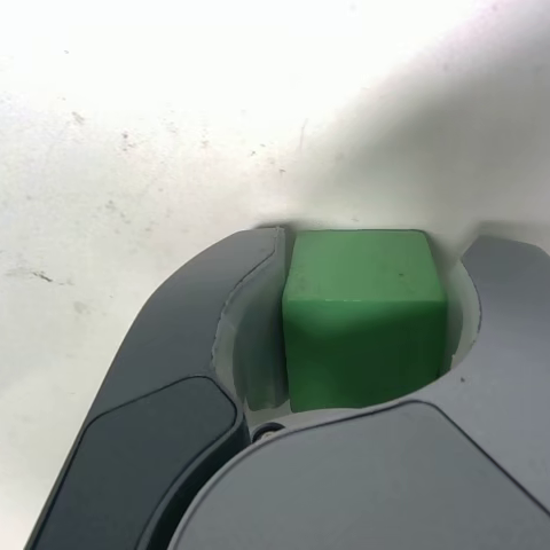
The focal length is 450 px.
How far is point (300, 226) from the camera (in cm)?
14.4
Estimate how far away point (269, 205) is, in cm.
14.1
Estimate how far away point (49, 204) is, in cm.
14.9
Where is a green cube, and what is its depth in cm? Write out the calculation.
Location: (363, 292)
Edge pixels: (283, 320), (445, 320)
Size in the image = 445 - 283 = 162 px
Actual size ~ 3.9 cm
Depth = focal length * actual size / size in the image = 450 * 3.9 / 162 = 10.8 cm
